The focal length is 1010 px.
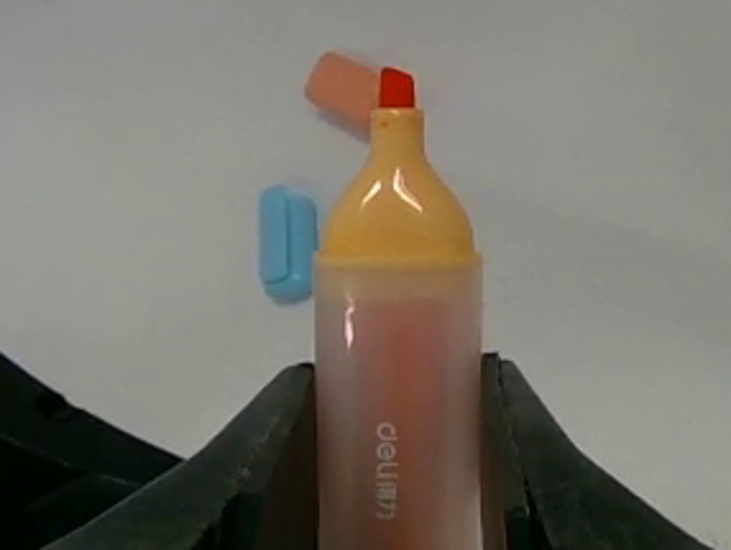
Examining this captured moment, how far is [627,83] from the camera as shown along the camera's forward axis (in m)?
0.35

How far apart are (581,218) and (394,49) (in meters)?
0.12

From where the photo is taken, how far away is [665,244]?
0.33 metres

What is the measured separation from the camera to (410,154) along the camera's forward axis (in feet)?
0.47

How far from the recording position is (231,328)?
1.438 ft

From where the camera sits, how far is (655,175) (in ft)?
1.10

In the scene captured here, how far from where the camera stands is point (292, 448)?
0.377 ft

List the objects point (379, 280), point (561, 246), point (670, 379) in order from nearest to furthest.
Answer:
point (379, 280) < point (670, 379) < point (561, 246)

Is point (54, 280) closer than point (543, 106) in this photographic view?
No

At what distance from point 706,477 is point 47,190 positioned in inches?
14.81

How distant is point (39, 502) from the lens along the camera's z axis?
0.18 metres

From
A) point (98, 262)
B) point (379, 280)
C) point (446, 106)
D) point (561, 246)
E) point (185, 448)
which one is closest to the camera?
point (379, 280)

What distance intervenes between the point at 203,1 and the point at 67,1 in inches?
4.48

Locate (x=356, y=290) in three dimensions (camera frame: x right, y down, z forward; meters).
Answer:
(-0.001, 0.002, 0.139)

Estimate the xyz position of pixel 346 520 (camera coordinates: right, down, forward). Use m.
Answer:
(-0.002, 0.034, 0.142)

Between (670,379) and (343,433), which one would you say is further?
(670,379)

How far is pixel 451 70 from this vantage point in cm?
39.6

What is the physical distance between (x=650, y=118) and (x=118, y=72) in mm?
297

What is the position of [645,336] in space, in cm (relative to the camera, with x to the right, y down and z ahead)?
(9.1, 2.0, 32.4)

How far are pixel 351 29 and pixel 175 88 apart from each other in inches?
4.26

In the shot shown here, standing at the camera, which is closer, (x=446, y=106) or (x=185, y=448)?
(x=446, y=106)

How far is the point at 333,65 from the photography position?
41.2cm

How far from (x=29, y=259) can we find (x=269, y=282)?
7.25 inches
